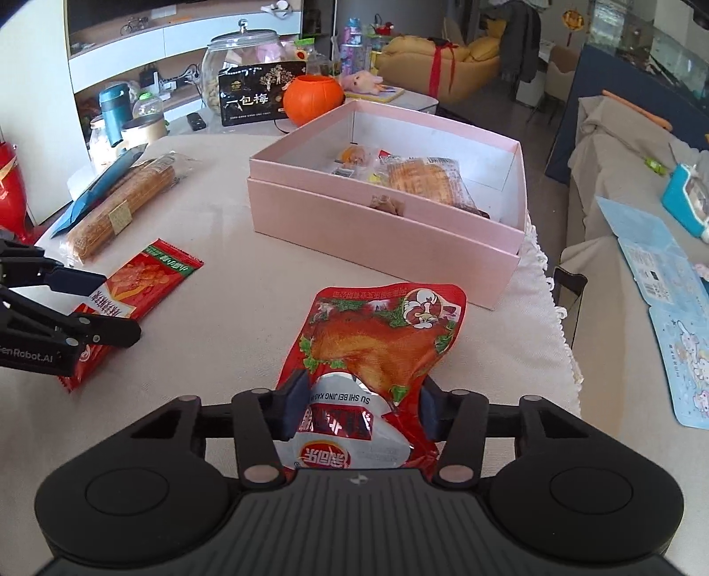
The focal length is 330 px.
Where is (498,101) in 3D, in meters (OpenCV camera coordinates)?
(1.509, -2.127, 2.892)

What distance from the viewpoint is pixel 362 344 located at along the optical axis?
13.1 cm

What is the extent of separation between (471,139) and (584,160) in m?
1.298

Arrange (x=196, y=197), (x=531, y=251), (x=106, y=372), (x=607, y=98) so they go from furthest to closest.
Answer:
(x=607, y=98) > (x=196, y=197) > (x=531, y=251) > (x=106, y=372)

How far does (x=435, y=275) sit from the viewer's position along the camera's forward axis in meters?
0.218

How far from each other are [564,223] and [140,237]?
1.608 meters

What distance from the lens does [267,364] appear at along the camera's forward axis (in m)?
0.181

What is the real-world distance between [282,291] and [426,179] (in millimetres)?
146

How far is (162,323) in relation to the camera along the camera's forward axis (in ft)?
0.632

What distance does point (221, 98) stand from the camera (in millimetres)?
697

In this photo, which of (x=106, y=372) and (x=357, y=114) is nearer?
(x=106, y=372)

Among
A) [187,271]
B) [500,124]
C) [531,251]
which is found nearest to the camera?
[187,271]

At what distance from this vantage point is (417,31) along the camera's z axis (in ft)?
10.778

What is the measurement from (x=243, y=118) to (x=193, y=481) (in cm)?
90.8

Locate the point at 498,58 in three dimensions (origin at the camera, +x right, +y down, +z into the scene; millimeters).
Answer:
(786, -1349, 1372)

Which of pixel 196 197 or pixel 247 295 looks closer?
pixel 247 295

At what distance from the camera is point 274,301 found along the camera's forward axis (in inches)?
8.37

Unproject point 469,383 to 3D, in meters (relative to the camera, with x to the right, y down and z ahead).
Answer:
(0.064, 0.049, 0.179)

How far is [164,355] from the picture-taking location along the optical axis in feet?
0.581

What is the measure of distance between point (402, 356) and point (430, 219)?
3.92 inches

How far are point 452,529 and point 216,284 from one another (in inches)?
8.55

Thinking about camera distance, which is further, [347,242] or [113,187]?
[113,187]

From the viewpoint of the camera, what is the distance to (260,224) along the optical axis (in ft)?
0.826
